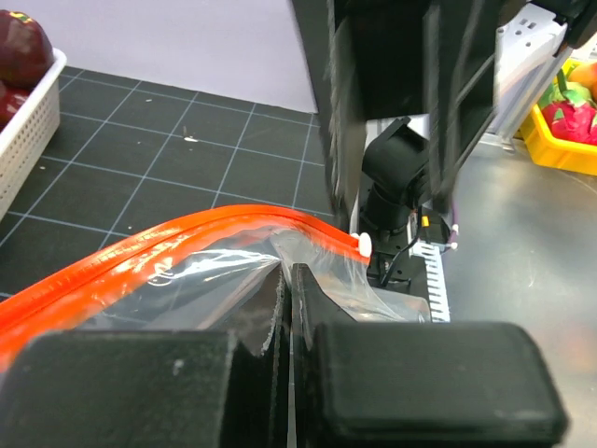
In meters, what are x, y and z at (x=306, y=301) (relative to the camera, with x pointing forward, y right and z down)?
(0.092, 0.002, 0.019)

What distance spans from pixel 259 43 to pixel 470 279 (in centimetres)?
52.2

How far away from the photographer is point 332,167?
12.4cm

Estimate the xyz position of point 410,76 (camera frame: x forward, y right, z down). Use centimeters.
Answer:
(16.5, 5.1, -6.8)

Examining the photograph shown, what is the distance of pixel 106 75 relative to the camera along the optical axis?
672 millimetres

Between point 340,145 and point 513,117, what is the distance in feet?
2.275

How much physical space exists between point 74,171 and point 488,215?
614mm

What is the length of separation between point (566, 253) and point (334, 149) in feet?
1.856

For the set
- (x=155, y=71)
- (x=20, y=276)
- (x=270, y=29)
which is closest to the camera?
(x=20, y=276)

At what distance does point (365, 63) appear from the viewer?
16.4cm

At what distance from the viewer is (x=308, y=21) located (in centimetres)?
13.3

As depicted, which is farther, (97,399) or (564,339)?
(564,339)

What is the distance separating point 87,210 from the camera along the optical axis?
467mm

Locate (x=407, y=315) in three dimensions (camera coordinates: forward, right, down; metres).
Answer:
(0.430, 0.127, 0.106)

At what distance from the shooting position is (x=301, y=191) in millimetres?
545

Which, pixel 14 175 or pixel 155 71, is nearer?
pixel 14 175

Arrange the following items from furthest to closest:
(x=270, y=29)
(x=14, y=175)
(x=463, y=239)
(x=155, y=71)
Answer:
(x=155, y=71) > (x=270, y=29) > (x=463, y=239) > (x=14, y=175)

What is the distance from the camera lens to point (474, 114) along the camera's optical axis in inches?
6.03

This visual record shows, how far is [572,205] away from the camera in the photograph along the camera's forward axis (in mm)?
609

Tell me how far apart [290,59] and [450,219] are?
0.397m

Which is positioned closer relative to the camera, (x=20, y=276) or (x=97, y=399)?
(x=97, y=399)

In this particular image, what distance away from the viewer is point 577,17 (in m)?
0.388

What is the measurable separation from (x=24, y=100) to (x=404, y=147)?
494 millimetres
